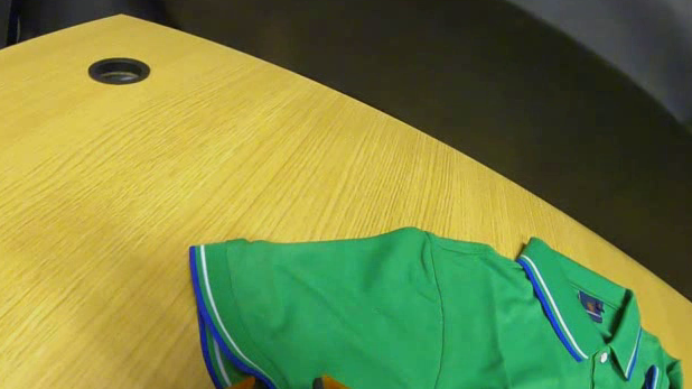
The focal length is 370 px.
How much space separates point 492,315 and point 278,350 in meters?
0.129

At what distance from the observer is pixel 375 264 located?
0.631ft

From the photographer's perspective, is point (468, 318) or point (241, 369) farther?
point (468, 318)

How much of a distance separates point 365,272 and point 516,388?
115mm

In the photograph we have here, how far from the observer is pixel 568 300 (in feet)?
0.713

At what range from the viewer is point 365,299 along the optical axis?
0.174m

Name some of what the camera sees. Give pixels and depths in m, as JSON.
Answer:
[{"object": "green shirt", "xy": [477, 364], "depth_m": 0.161}]

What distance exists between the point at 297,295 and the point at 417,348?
6.7 centimetres

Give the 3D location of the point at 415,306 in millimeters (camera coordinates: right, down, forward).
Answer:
(38, 67, 180)

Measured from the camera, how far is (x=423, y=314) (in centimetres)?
17.7

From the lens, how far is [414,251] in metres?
0.208

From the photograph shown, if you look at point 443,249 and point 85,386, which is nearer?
point 85,386

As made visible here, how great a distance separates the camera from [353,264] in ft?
0.617

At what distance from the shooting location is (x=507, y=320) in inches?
7.56

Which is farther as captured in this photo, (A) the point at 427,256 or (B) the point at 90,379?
(A) the point at 427,256

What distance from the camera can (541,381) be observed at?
0.159 metres

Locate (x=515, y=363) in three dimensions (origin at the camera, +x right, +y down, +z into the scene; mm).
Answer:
(100, 106, 167)

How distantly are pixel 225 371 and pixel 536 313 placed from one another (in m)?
0.197
